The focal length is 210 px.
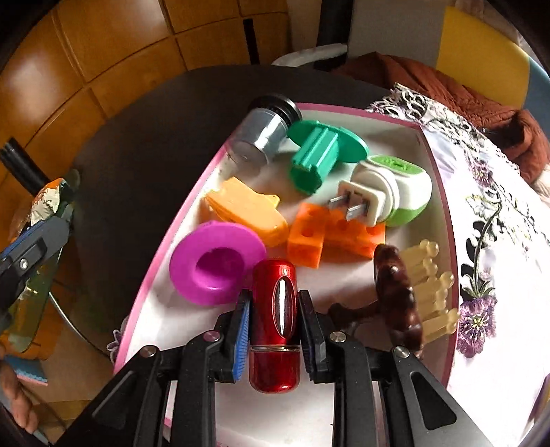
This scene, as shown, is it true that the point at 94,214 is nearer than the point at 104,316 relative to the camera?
No

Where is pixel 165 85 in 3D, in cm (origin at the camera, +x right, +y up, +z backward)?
(-34.2, 44.5, -50.3)

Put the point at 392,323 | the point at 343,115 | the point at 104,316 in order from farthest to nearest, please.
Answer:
the point at 343,115 → the point at 104,316 → the point at 392,323

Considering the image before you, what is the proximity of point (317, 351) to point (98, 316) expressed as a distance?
200mm

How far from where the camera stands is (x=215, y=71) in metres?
0.470

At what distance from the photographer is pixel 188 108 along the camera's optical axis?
1.075 feet

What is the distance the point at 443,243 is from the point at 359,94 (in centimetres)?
28.5

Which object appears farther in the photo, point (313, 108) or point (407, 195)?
point (313, 108)

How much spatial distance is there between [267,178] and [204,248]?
0.336ft

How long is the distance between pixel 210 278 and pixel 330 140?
133 millimetres

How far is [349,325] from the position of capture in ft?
0.321

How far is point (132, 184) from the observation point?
8.93 inches

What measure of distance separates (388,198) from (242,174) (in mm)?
132

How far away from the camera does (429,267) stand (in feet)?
0.244

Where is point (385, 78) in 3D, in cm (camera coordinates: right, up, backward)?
(31.4, 42.5, -44.6)

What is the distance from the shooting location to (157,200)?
20.0 cm

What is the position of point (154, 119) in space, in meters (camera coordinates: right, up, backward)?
(-0.240, 0.215, -0.339)

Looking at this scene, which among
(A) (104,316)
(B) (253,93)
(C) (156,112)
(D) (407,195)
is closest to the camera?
(D) (407,195)

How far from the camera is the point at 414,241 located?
5.30 inches

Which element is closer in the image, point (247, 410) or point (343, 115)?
point (247, 410)

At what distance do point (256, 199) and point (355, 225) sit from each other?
66 millimetres

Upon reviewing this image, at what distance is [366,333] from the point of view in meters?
0.108

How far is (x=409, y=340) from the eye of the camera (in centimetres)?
6.3
